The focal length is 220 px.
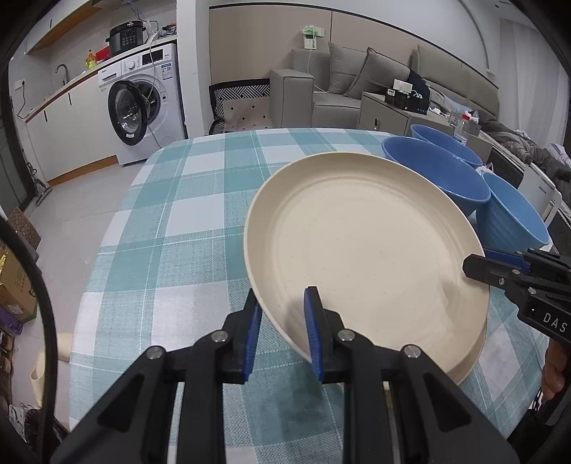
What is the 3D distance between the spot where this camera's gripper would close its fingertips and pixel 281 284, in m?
0.007

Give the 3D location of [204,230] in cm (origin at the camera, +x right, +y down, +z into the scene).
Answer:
(-9.3, -0.8, 24.5)

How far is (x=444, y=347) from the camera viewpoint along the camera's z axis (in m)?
0.103

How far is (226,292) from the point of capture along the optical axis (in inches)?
7.52

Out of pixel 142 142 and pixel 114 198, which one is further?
pixel 142 142

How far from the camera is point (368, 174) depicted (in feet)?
0.638

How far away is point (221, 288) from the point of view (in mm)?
194

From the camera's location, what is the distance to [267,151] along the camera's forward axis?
15.52 inches

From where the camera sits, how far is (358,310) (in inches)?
5.13

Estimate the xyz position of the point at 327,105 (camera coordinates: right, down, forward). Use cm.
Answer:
(26.0, -79.3, 112.8)

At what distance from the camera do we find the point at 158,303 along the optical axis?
0.176m

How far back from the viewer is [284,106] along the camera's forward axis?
110.6 cm

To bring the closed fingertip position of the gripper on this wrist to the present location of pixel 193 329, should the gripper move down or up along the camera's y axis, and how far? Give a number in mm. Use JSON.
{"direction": "down", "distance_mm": 44}

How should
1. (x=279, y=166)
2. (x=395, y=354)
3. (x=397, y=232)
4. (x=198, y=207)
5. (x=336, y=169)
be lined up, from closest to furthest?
(x=395, y=354) → (x=397, y=232) → (x=336, y=169) → (x=198, y=207) → (x=279, y=166)

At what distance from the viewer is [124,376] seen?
0.157 ft

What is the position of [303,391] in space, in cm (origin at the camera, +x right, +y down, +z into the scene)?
(1.5, 11.5, 13.3)

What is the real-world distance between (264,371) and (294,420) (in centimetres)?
4.6

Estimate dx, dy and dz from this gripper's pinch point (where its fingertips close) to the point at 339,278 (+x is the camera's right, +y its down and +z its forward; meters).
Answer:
(0.038, -0.007, 0.013)

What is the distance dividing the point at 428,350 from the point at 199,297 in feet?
0.625

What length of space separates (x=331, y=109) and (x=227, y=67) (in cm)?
106.7

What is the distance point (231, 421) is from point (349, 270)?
0.470 feet

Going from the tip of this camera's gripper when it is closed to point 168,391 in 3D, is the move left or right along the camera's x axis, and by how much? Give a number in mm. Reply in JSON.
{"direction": "left", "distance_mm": 40}

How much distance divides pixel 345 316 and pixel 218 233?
0.556 ft

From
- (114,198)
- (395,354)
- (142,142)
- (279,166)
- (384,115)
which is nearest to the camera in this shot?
(395,354)

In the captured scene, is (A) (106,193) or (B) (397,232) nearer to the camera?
(B) (397,232)

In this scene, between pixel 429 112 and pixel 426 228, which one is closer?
pixel 426 228

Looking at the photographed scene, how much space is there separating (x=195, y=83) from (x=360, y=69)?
122.8cm
